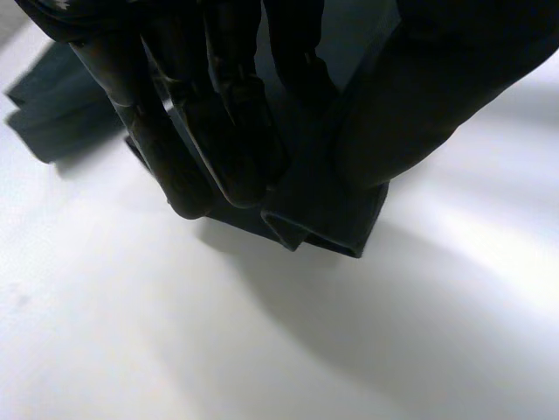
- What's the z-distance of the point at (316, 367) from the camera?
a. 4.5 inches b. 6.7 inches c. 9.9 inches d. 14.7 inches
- b
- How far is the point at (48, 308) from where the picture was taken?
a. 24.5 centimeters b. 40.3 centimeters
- a
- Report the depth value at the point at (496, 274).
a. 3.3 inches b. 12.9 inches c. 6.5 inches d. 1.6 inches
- c
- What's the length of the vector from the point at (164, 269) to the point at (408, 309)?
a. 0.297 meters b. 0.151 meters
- b
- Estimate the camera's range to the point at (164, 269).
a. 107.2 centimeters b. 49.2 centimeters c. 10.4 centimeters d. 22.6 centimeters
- d
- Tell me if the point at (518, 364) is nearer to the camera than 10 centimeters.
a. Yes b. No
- b
